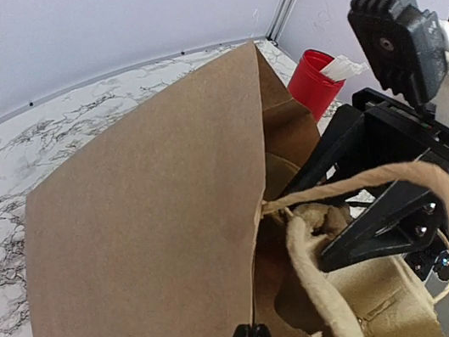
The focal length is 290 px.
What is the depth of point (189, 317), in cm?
11.2
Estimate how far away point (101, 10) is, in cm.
45.6
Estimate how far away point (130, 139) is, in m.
0.173
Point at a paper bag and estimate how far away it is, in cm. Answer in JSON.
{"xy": [141, 227], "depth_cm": 14.3}
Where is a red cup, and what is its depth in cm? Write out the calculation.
Location: (313, 89)
Edge pixels: (296, 68), (335, 96)
Apparent span = sqrt((335 - 296)^2 + (96 - 68)^2) = 48 px
Real span: about 10.0 cm
Depth = focal length * real span / apparent span = 290 * 10.0 / 48 = 60.4 cm
